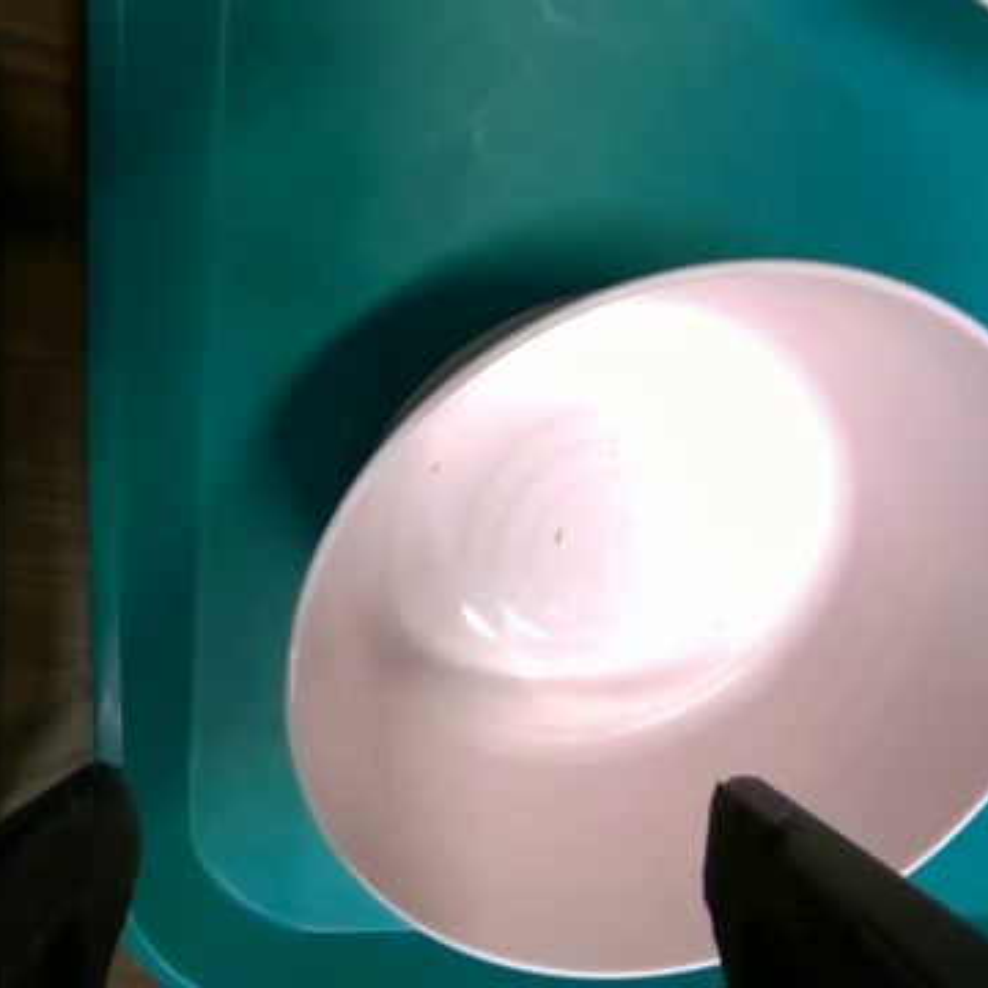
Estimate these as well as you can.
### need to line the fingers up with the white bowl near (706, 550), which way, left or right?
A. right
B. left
A.

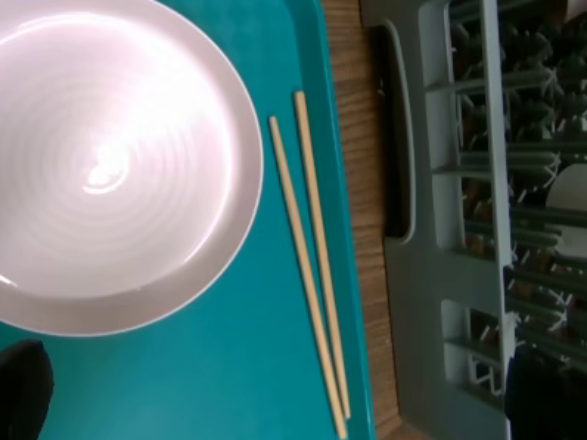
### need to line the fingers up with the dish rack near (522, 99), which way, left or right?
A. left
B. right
B.

